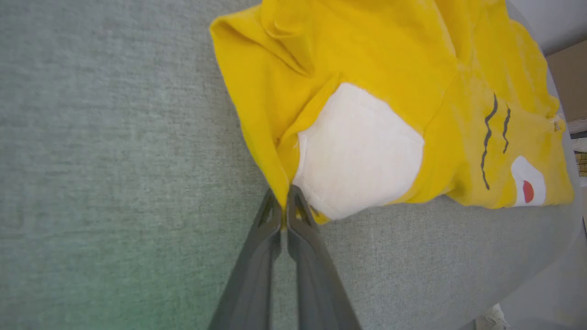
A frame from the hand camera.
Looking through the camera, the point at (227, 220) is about 9.5 cm away.
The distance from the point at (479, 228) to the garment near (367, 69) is 17.1 cm.
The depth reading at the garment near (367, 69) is 11.9 cm.
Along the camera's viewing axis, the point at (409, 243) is 14.4 cm out.
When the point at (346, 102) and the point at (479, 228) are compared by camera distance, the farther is the point at (479, 228).
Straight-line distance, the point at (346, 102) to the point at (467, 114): 9.9 cm.
